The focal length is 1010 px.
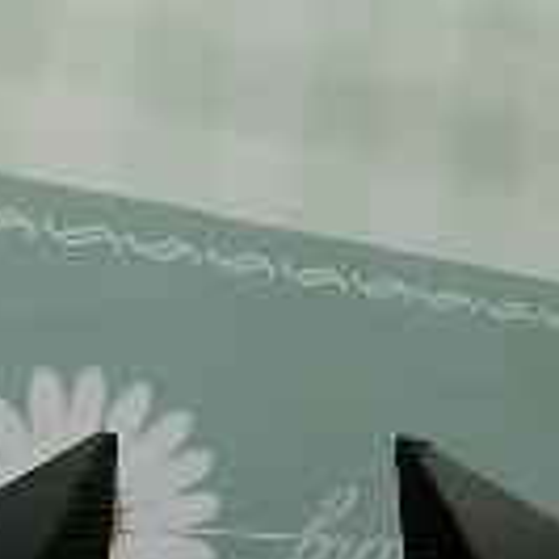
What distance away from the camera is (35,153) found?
15.69 inches

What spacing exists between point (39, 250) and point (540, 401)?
24.8 centimetres

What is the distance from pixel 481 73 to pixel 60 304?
23.4 centimetres

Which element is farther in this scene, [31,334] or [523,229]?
[523,229]

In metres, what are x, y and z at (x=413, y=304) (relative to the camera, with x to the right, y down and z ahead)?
(0.062, 0.012, 0.463)

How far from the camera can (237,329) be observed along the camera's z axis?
425 mm

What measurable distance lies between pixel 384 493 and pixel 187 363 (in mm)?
109

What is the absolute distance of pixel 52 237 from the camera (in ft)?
1.305

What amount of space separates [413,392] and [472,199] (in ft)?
0.321

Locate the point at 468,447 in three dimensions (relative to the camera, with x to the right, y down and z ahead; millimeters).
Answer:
(88, 78, 467)

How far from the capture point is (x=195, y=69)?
43.0cm

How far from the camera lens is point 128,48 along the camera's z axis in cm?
41.9

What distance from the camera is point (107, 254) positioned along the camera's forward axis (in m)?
0.406

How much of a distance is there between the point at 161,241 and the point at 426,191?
0.132 m

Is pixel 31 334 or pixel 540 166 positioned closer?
pixel 31 334

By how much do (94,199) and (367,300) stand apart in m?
0.130

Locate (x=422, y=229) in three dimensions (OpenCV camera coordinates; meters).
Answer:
(0.066, -0.023, 0.469)

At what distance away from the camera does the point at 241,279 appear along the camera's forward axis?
429 millimetres

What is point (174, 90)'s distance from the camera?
426mm

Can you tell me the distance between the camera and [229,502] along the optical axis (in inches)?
16.28
